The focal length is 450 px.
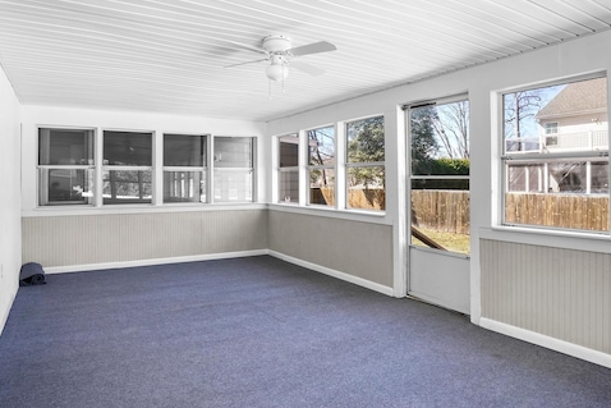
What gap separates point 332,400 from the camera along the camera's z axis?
2.77m

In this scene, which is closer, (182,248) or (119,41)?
(119,41)

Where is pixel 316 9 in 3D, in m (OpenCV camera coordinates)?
(0.07, -1.26, 2.96)

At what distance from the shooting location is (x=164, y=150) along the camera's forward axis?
292 inches

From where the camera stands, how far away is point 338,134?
627 centimetres

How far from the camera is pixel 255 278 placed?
621cm

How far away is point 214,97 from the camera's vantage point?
590cm

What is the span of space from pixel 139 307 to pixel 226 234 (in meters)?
3.09

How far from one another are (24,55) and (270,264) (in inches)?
174

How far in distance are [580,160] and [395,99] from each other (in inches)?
85.2

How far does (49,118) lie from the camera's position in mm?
6426

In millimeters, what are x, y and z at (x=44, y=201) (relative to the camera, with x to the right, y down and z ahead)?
(-3815, -37, 6582)

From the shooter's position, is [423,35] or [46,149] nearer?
[423,35]

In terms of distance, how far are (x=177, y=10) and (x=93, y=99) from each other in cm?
352

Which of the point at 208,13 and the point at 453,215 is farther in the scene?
the point at 453,215

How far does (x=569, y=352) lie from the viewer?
11.6 feet

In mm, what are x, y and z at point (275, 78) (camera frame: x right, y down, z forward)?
(-244, -1012, 3676)

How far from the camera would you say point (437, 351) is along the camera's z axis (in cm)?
358

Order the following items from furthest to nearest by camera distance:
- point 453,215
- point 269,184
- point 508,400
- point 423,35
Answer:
point 269,184 → point 453,215 → point 423,35 → point 508,400

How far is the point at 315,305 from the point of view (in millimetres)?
4910

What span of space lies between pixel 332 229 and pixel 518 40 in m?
3.48

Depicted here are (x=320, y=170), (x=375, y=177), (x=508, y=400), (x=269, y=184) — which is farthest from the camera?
(x=269, y=184)

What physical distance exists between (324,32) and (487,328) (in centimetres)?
294
